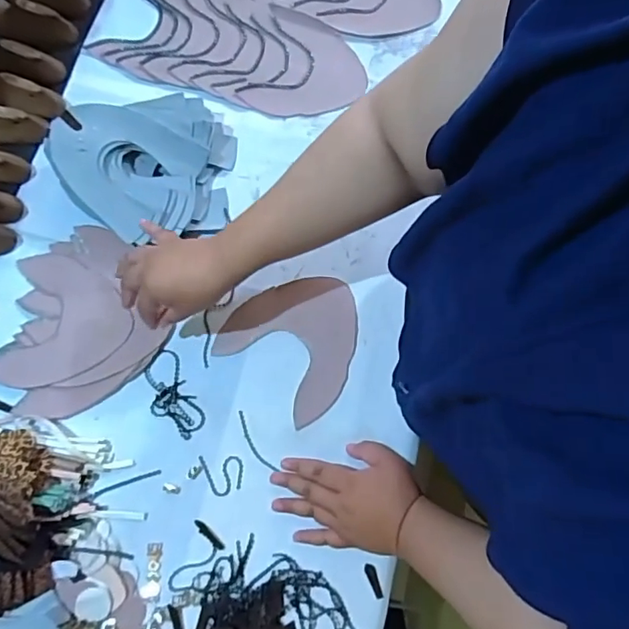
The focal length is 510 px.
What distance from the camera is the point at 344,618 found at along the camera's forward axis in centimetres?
59.5

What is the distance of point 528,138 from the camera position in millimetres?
232

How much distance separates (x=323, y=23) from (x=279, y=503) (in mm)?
649

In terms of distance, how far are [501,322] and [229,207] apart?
1.586ft

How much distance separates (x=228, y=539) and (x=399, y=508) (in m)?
0.20

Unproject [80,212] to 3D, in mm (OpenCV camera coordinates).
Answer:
(-303, -138, 694)

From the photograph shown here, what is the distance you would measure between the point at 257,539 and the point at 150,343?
0.864 feet

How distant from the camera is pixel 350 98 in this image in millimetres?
708

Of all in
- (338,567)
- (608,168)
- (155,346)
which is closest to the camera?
(608,168)

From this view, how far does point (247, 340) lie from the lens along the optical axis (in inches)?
26.00

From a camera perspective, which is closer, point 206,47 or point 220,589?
point 220,589

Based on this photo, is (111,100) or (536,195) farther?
(111,100)

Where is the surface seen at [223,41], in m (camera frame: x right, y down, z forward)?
(-0.132, -0.403, 0.729)

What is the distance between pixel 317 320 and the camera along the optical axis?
65.3cm

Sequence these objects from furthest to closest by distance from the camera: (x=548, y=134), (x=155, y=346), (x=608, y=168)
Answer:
(x=155, y=346) → (x=548, y=134) → (x=608, y=168)

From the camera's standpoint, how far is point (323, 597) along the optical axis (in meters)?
0.60

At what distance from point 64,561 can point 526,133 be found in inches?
25.38

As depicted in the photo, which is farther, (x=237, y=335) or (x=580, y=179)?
(x=237, y=335)

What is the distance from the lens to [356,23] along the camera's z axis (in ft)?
2.35

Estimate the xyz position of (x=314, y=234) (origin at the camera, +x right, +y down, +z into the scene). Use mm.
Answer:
(2, -83, 511)

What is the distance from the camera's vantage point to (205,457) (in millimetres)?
645

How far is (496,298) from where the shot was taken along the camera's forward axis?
0.28 meters

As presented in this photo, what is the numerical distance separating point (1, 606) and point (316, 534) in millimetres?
326
